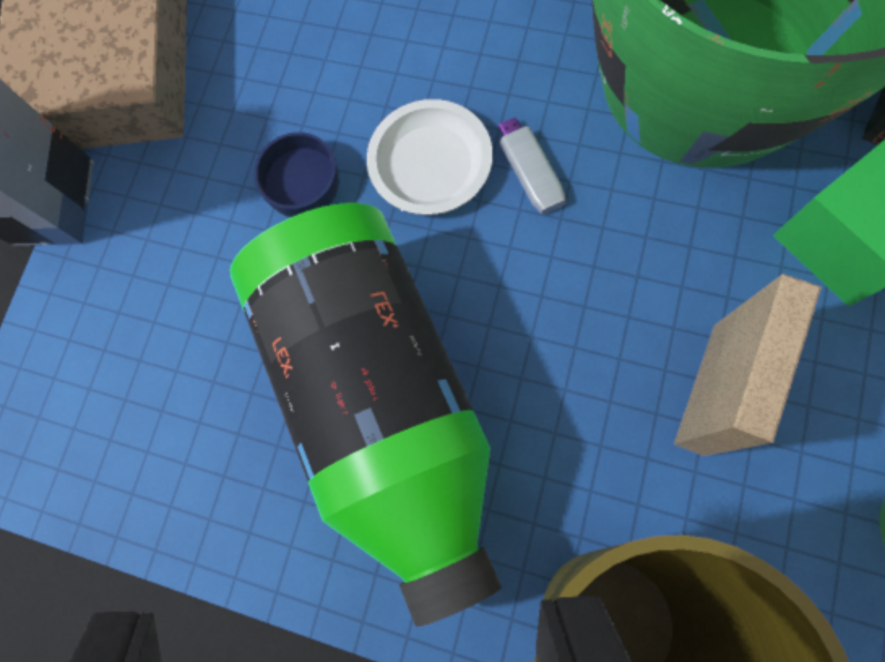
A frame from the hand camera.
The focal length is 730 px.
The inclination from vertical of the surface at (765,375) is 90 deg.
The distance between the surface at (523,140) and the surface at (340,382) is 5.3 inches.
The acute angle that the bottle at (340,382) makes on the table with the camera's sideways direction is 66 deg.
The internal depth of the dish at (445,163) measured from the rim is 0.3 inches.
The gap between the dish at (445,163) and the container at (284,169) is 0.5 inches.
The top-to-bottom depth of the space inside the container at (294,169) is 0.4 inches.
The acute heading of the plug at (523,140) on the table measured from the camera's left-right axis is 66 deg.
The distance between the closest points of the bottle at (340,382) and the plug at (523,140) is 2.4 inches.
